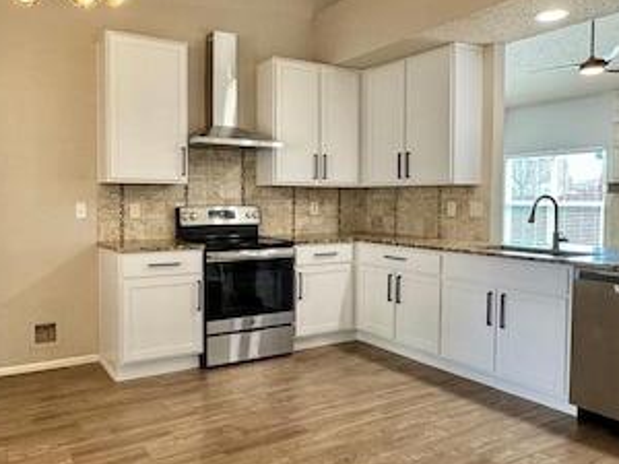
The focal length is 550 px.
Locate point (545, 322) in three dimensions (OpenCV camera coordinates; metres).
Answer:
(1.36, 0.52, 3.30)

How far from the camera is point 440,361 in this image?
13.2 feet

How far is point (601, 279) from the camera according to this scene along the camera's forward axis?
303 cm

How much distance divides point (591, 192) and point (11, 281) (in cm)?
769

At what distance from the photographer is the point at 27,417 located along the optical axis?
3.00 metres

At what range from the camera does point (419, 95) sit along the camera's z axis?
14.2ft

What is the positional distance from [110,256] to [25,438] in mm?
1300

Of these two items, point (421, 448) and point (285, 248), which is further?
point (285, 248)

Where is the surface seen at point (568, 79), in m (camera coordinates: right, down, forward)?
(3.32, -1.99, 7.31)

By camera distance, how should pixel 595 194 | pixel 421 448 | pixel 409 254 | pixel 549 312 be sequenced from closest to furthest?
pixel 421 448, pixel 549 312, pixel 409 254, pixel 595 194

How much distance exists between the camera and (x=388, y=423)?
10.0 feet

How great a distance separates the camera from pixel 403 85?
176 inches

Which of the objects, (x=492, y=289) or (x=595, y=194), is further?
(x=595, y=194)

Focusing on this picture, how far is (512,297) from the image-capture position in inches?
136

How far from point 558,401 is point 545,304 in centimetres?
57

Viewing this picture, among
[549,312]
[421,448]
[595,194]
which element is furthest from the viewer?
[595,194]

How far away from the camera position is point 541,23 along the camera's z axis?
11.6 ft

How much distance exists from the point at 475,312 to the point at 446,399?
601mm

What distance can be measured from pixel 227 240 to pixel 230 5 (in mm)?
1988

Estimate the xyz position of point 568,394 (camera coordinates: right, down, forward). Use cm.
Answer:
(144, 91, 320)

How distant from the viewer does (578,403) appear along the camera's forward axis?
3150 mm

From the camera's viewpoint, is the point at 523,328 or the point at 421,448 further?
the point at 523,328

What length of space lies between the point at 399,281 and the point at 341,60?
1.92m
